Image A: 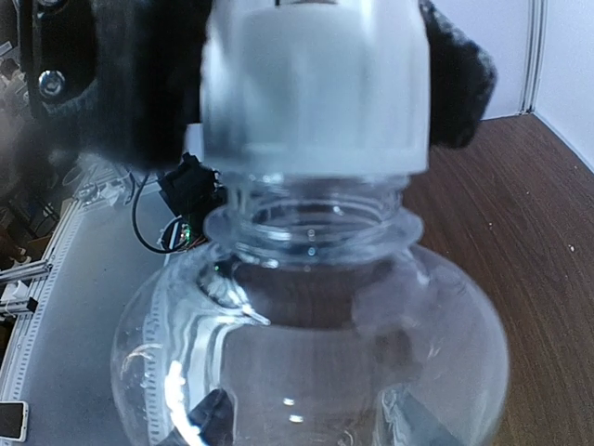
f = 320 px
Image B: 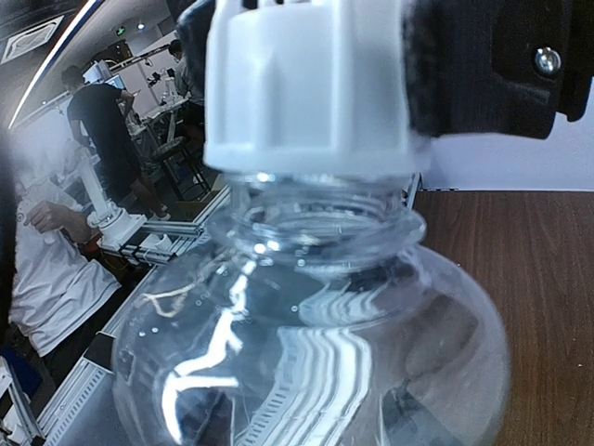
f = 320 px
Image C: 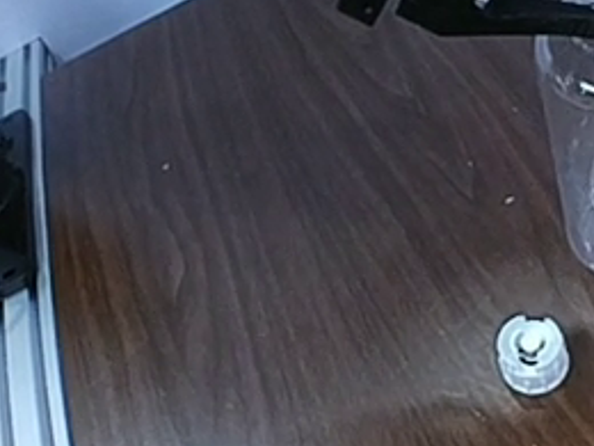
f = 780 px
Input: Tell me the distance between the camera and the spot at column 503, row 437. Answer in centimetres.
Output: 34.3 centimeters.
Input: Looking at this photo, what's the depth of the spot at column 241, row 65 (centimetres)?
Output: 58.7 centimeters.
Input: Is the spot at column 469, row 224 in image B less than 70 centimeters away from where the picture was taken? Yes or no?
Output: Yes.
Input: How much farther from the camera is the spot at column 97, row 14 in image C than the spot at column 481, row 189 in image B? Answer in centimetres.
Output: 12.1 centimeters.
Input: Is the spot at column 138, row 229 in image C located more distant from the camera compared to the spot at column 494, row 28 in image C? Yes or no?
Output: Yes.
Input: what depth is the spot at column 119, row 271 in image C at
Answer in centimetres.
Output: 49.7 centimeters.
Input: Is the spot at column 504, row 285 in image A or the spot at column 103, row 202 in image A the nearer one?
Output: The spot at column 504, row 285 in image A.
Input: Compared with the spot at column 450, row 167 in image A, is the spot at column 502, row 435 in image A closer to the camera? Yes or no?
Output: Yes.
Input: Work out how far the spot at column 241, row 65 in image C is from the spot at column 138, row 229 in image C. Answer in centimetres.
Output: 15.7 centimeters.
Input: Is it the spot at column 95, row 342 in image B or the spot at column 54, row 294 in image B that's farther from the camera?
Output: The spot at column 54, row 294 in image B.
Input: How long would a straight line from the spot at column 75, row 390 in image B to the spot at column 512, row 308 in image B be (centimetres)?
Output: 80.4 centimeters.
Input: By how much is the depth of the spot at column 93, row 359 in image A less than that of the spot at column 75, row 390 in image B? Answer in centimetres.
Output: 6.4 centimeters.
